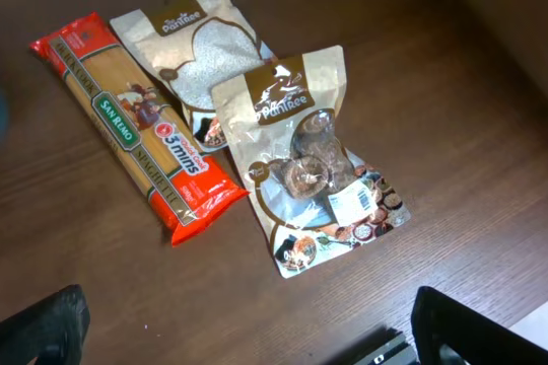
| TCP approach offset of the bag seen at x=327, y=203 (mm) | 257 |
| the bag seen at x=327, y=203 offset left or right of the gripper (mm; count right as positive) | +84 |
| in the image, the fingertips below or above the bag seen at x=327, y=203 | below |
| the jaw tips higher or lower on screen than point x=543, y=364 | higher |
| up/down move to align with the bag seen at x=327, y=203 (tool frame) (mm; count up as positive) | -105 |
